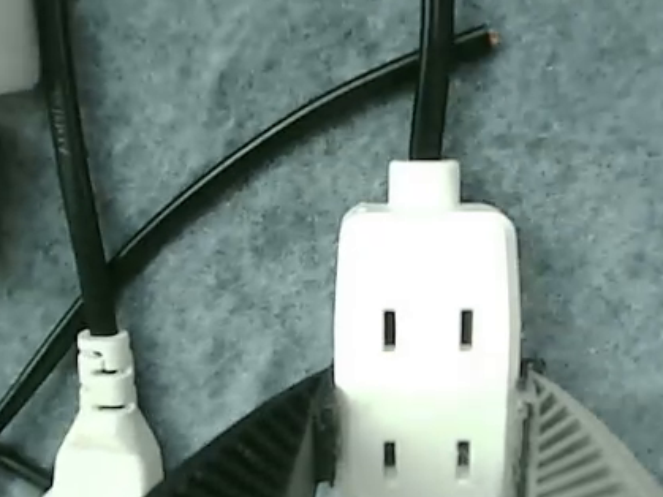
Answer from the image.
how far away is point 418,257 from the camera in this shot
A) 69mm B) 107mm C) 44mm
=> B
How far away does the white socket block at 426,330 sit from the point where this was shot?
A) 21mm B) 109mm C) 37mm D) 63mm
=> B
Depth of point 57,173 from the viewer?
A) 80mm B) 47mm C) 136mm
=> C
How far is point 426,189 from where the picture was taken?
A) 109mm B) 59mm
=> A
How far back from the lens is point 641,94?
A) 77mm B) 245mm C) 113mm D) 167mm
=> C
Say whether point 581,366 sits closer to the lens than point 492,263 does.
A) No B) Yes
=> A
